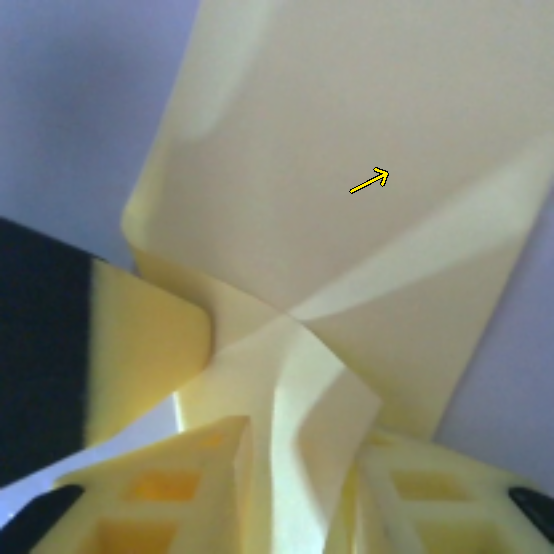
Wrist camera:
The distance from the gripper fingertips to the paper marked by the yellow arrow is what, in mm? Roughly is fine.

60 mm.

